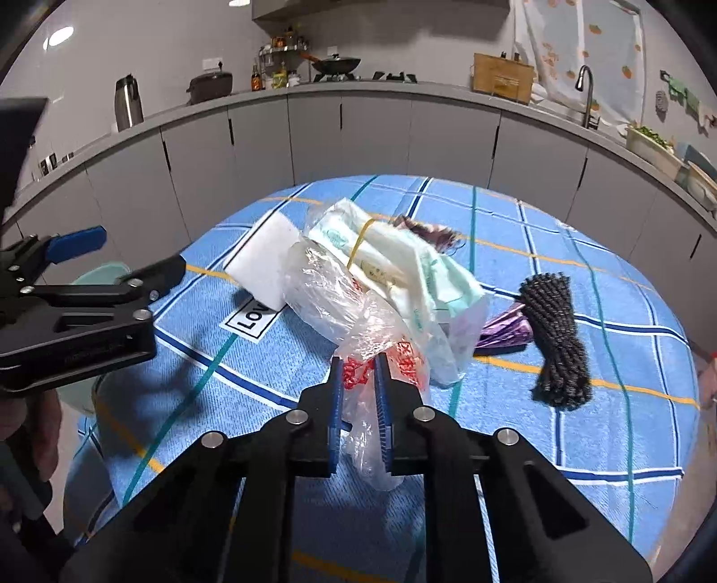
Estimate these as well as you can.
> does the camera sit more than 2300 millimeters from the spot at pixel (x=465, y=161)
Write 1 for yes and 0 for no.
0
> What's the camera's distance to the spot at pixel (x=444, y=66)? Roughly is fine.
1242 millimeters
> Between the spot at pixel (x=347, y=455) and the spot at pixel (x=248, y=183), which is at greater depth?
the spot at pixel (x=248, y=183)
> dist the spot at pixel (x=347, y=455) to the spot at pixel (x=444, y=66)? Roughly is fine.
1974 millimeters
